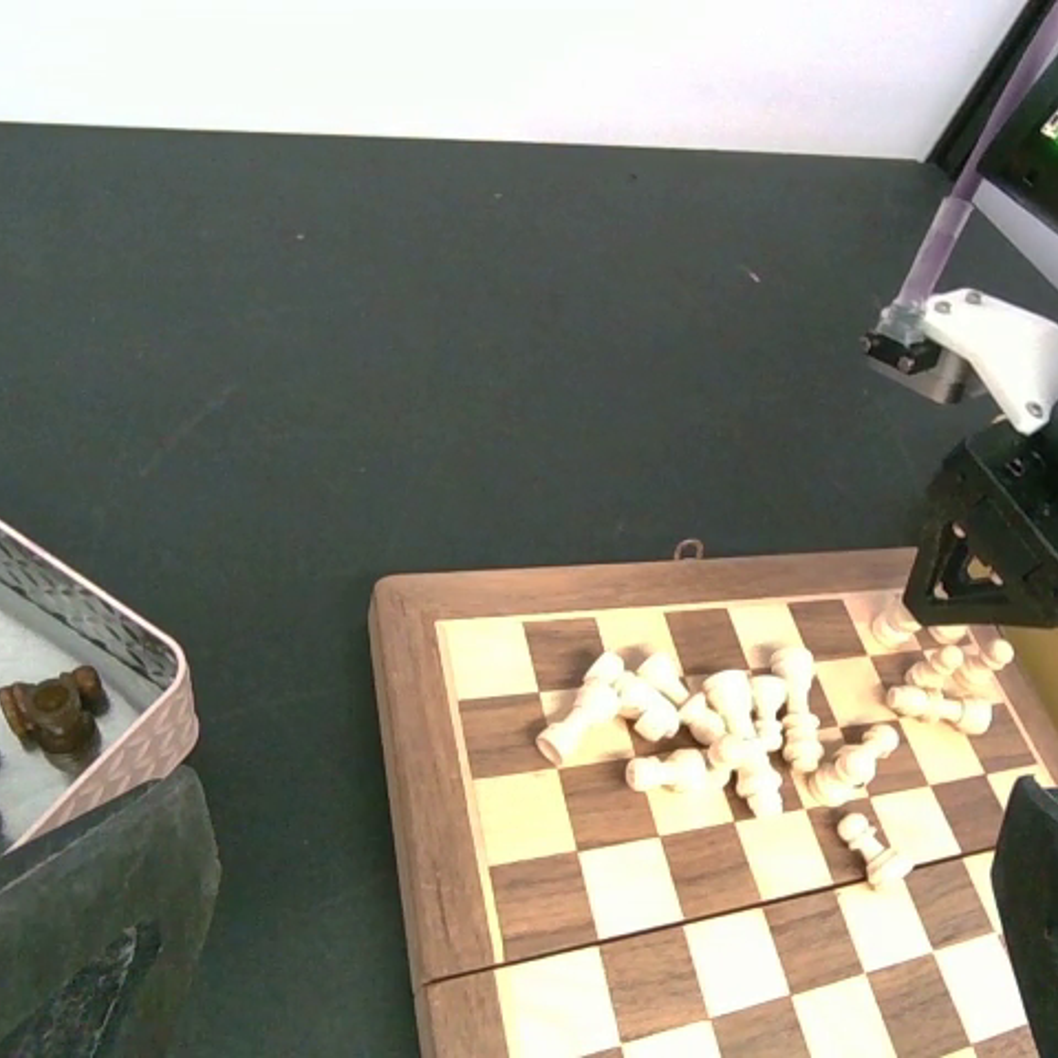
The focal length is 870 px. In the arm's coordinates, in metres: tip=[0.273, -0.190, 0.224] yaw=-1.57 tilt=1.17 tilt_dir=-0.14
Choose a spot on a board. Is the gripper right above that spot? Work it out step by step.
Board: at (534, 860)
Spot straight below the gripper: below the image
Offset right in the image: about 0.035 m
Offset up in the image: about 0.064 m
Image right, in the arm's axes = (cos(yaw), sin(yaw)) = (cos(-1.57), sin(-1.57)) = (0.001, -1.000)
Image up, in the arm's axes = (-sin(yaw), cos(yaw)) = (1.000, 0.001)
Move = offset right * image right + offset up * image up = 0.035 * (0.001, -1.000) + 0.064 * (1.000, 0.001) = (0.064, -0.035) m
Goal = tip + move = (0.273, -0.190) + (0.064, -0.035) = (0.337, -0.225) m
Length of the move = sqrt(0.064^2 + (-0.035)^2) = 0.073 m
Lined up (within 0.02 m)? 0.073 >= 0.02, so no
